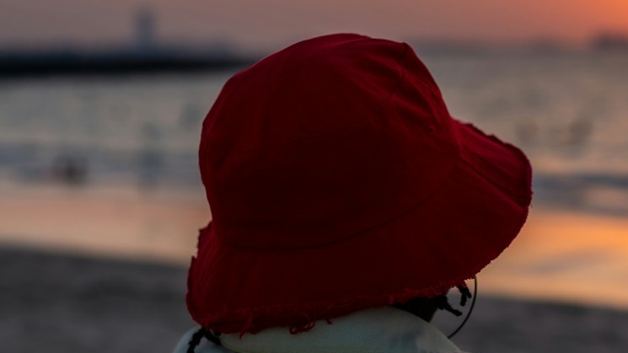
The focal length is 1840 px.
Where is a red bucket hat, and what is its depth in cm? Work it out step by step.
Pixel: (344, 188)
Edge pixels: (200, 233), (516, 147)
Size in pixels = √((516 − 200)² + (233 − 147)²) = 327 px
Real size ≈ 29.0 cm
Depth = focal length × real size ÷ size in pixels = 1840 × 29.0 ÷ 327 = 163.2 cm
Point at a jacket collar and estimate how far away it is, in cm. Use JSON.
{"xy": [356, 340], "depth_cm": 161.1}
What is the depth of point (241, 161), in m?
1.627
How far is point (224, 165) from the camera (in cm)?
164.6
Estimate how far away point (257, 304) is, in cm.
163.7
